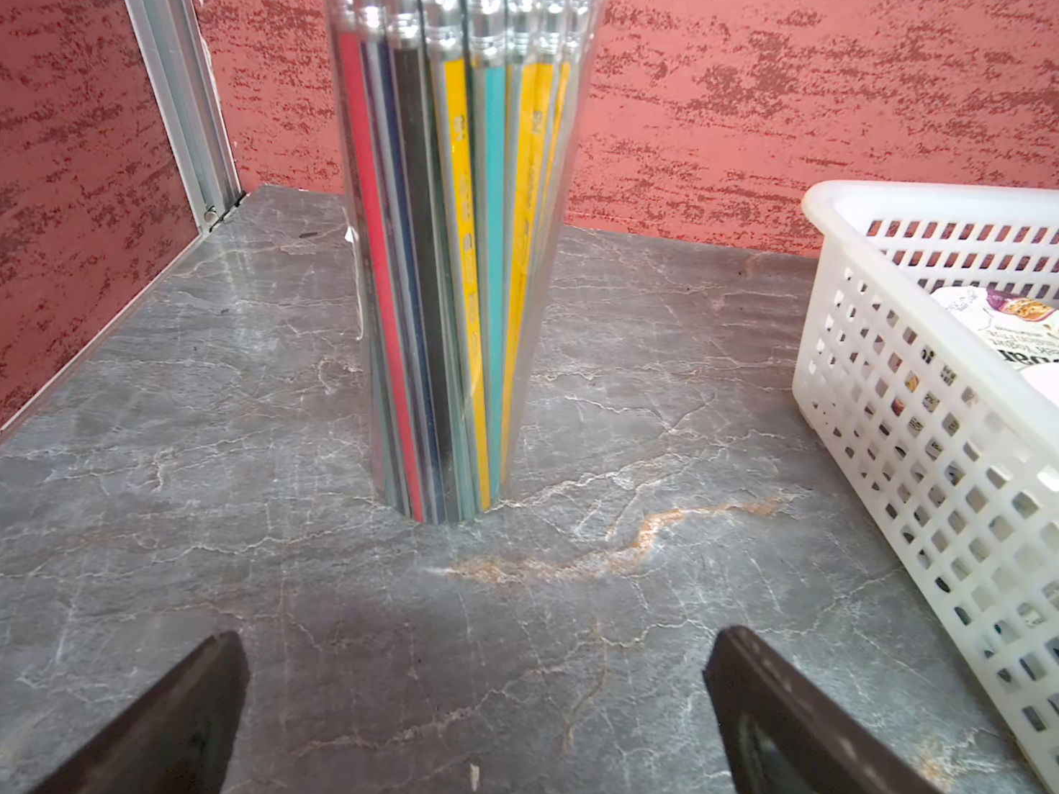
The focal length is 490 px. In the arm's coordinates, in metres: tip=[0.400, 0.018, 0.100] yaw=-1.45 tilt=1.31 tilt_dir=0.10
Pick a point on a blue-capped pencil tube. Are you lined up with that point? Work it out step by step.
Blue-capped pencil tube: pixel (449, 284)
Where the gripper would land, going straight down: (454, 770)
Error right in the picture: about -0.009 m
Error up in the picture: about 0.081 m
Picture right, in the arm's axes = (cos(yaw), sin(yaw)) = (cos(-1.45), sin(-1.45)) = (0.121, -0.993)
Picture up, in the arm's axes = (-sin(yaw), cos(yaw)) = (0.993, 0.121)
Move = error right * picture right + error up * picture up = -0.009 * (0.121, -0.993) + 0.081 * (0.993, 0.121) = (0.079, 0.019) m
New position = tip + move = (0.400, 0.018) + (0.079, 0.019) = (0.479, 0.037) m
Distance to move = sqrt(0.079^2 + 0.019^2) = 0.081 m
Lined up (within 0.02 m)? 0.081 >= 0.02, so no
